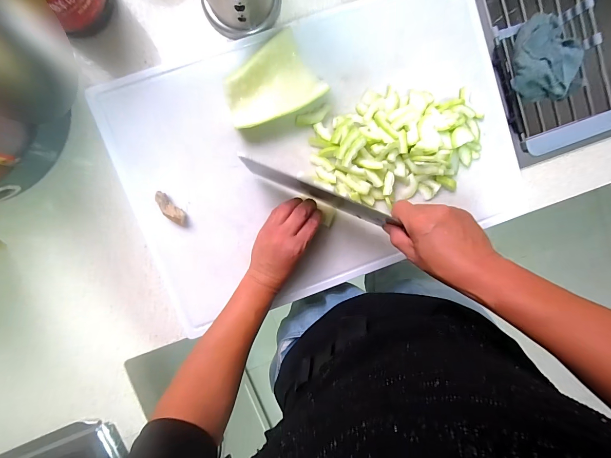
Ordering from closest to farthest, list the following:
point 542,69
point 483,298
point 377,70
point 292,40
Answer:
1. point 483,298
2. point 292,40
3. point 377,70
4. point 542,69

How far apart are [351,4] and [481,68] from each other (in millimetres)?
221

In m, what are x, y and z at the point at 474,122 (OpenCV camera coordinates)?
(0.261, -0.165, 0.464)

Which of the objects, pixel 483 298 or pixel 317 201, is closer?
pixel 483 298

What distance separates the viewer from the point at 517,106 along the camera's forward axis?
0.578 metres

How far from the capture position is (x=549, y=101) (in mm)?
575

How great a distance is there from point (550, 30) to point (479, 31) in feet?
0.716

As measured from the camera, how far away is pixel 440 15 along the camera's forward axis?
44.9cm

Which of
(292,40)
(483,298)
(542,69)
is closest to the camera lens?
(483,298)

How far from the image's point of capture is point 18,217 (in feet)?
1.469

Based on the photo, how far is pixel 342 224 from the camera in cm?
46.7

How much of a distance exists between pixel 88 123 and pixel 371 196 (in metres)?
0.429

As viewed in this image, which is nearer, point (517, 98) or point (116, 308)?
point (116, 308)

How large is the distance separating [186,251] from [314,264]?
7.83 inches

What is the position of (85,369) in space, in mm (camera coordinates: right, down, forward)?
(-349, 224, 477)

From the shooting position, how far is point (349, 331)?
337mm

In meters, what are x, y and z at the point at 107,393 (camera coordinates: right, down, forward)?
(-0.319, 0.264, 0.483)

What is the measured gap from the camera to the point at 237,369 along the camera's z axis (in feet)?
1.204

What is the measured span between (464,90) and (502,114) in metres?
0.074

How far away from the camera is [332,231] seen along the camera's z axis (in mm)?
469

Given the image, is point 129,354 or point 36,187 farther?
point 129,354

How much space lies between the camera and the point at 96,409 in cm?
48.2

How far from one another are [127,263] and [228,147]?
24.3 cm
